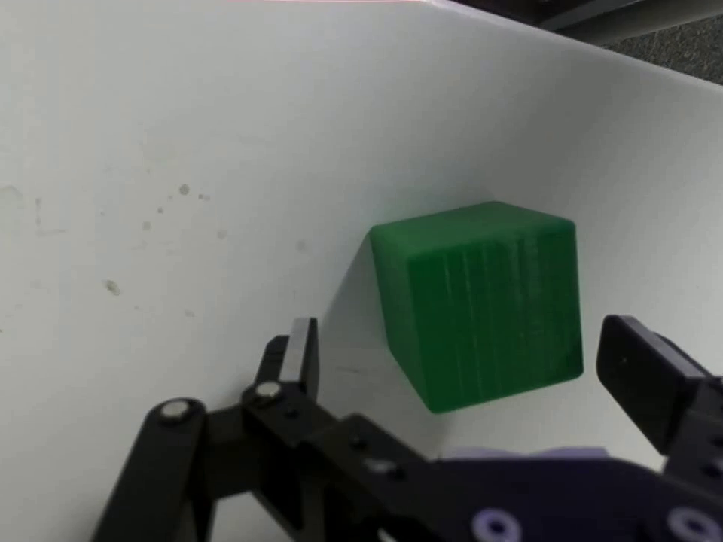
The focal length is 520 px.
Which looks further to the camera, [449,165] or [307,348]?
[449,165]

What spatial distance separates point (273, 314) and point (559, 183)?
0.12m

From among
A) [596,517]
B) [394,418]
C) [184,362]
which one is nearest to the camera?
[596,517]

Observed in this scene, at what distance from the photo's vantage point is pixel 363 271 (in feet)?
0.62

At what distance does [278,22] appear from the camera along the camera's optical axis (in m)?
0.16

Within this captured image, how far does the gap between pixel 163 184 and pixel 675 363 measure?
0.514ft

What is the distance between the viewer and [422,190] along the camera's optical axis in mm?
186

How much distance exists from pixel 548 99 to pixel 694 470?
14.0 cm

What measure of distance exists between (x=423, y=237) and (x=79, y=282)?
0.12 m

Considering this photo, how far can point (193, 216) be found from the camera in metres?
0.17

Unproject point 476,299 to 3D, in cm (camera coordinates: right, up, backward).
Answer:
(3.2, -0.8, -14.5)

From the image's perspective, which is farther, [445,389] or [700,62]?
[700,62]

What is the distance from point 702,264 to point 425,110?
13.5cm

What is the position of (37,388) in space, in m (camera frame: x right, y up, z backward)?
(-0.112, -0.041, -0.177)

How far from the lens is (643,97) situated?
19.3 cm

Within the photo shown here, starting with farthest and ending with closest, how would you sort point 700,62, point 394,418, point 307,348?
point 700,62, point 394,418, point 307,348

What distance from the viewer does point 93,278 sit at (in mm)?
172

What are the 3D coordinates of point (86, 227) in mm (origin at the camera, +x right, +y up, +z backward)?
(-90, 14, -168)

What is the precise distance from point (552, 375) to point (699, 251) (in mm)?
107

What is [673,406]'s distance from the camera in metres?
0.13

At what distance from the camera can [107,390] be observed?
0.18 metres

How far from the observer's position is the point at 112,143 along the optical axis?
0.16 m

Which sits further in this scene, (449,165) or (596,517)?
(449,165)
